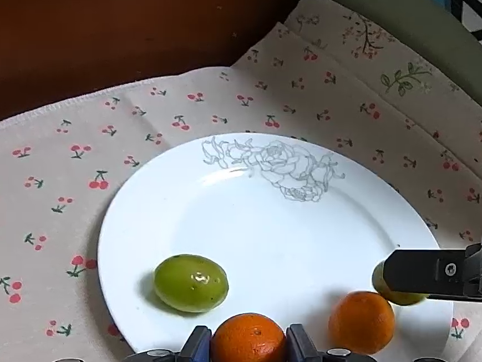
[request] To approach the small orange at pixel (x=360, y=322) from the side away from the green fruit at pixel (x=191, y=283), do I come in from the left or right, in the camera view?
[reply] right
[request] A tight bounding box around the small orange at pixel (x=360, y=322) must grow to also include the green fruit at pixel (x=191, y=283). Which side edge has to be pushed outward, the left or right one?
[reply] left
